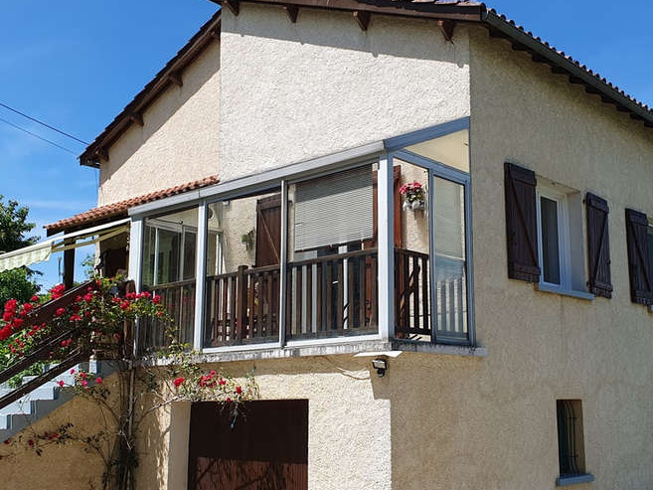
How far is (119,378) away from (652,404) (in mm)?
9661

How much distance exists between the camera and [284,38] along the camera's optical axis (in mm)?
13150

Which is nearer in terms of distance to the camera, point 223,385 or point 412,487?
point 412,487

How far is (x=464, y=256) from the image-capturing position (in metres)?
10.1

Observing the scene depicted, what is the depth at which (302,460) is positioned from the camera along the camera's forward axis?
10.4 meters

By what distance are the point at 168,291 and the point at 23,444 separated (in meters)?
3.22

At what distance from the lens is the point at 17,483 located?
465 inches

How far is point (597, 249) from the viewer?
490 inches

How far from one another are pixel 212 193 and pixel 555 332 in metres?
5.76

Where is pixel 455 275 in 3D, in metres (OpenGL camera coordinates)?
(1.80, -0.43, -10.15)

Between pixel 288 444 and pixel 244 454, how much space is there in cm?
99

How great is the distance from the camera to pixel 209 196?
11.8 metres

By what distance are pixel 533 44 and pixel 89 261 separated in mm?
10894

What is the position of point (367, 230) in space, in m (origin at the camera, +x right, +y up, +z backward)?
(0.60, 0.22, -10.69)

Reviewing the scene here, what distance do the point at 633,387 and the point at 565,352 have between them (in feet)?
8.08

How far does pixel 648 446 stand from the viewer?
510 inches

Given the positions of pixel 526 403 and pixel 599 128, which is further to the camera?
pixel 599 128

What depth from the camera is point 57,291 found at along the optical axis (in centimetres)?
1290

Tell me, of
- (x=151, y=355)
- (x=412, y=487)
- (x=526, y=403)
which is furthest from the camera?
(x=151, y=355)

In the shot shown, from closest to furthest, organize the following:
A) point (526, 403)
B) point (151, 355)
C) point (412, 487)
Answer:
point (412, 487) < point (526, 403) < point (151, 355)

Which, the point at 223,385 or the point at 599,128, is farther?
the point at 599,128

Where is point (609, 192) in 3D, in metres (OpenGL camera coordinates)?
(5.21, 0.97, -13.30)

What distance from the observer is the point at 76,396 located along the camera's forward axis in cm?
1240
